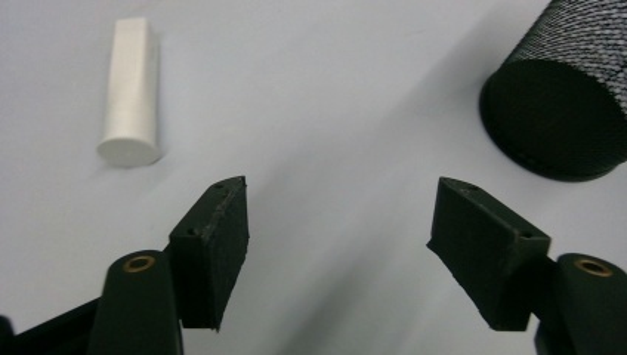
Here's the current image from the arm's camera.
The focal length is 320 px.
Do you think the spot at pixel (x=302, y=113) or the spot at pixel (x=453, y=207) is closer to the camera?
spot at pixel (x=453, y=207)
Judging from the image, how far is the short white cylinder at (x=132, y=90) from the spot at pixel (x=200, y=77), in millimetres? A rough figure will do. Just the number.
45
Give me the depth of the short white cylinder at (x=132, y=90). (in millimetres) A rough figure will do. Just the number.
170
